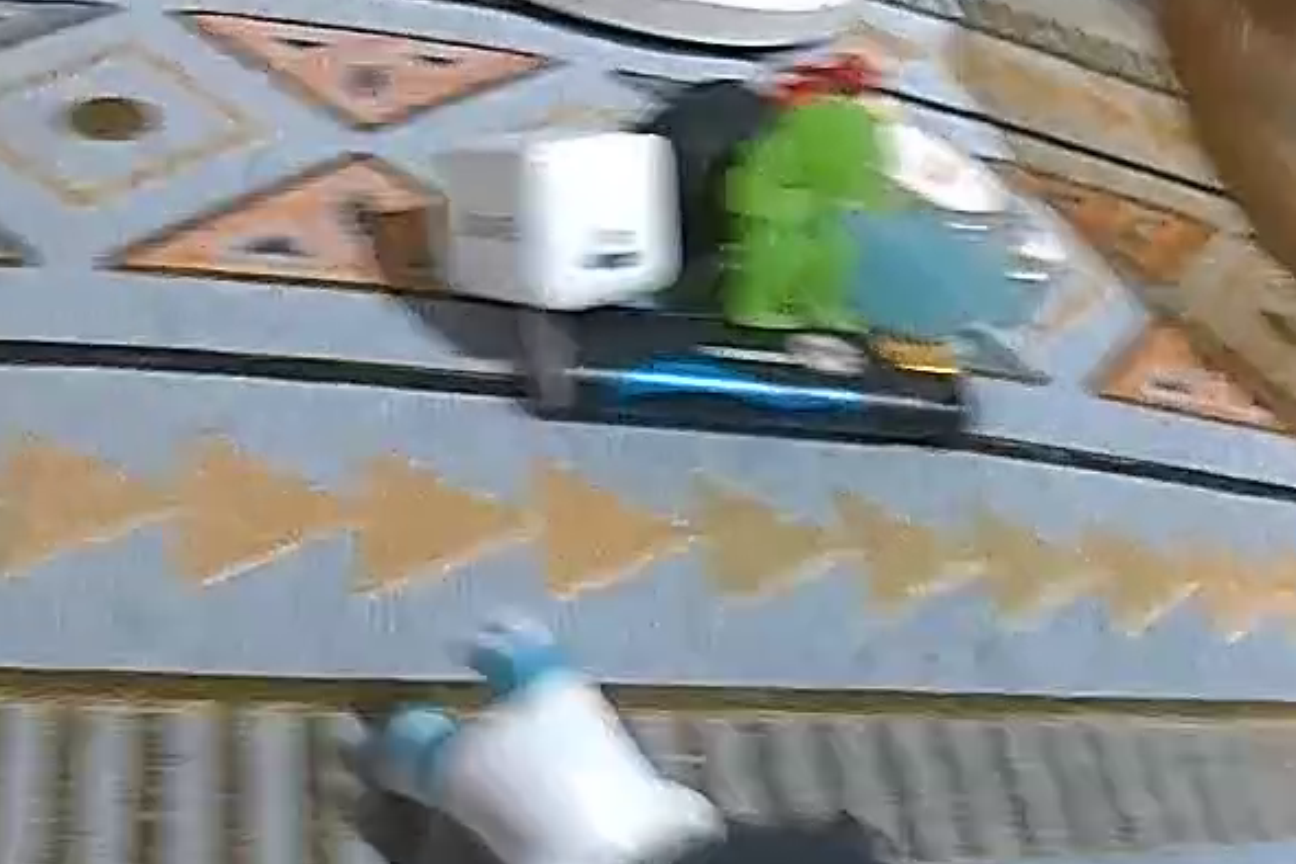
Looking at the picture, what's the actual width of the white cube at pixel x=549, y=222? around 1.5 in
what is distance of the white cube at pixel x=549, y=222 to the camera around 7.9 in
